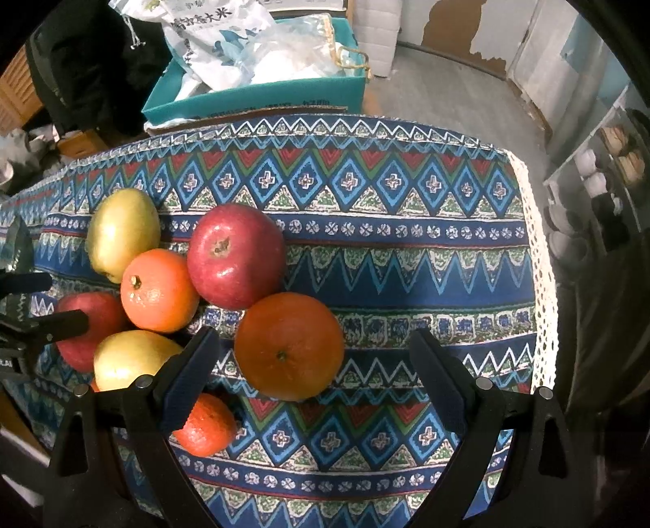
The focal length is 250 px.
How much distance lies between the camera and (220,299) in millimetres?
145

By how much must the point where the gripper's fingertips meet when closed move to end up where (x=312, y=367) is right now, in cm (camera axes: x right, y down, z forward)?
(-0.2, 1.9, -0.4)

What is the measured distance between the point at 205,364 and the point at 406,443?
15.6cm

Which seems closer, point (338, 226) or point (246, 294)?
point (246, 294)

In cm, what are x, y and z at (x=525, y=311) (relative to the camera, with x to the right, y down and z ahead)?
(17.4, 4.0, 14.8)

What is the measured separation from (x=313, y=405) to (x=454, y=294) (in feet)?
0.447

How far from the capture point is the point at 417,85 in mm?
789

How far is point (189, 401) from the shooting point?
0.077 meters

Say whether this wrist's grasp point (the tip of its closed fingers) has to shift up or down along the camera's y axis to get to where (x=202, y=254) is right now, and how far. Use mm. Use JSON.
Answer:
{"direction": "up", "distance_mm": 42}

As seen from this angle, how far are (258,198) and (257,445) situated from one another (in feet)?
0.660

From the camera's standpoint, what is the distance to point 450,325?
167 mm

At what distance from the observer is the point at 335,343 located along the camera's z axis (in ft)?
0.443

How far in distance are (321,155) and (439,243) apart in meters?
0.125

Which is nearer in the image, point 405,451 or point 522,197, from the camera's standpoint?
point 405,451

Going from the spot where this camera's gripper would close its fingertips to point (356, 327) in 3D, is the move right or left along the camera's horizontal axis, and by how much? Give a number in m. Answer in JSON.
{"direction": "right", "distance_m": 0.030}

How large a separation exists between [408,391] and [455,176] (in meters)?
0.184

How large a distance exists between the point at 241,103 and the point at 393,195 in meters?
0.266

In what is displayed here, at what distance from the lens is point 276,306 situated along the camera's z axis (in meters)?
0.139

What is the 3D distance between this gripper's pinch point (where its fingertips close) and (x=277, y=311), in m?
0.024

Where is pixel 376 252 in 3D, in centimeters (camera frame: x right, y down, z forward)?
(4.8, -0.8, 19.1)

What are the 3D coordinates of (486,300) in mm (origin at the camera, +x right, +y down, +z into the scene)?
(138, 30, 165)

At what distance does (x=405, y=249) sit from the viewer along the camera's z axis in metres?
0.190

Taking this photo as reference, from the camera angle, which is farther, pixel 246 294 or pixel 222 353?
pixel 222 353

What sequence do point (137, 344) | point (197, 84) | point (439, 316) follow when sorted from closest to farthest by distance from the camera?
point (137, 344)
point (439, 316)
point (197, 84)

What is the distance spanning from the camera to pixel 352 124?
20.4cm

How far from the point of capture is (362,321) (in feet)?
0.585

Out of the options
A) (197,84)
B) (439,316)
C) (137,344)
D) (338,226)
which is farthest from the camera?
(197,84)
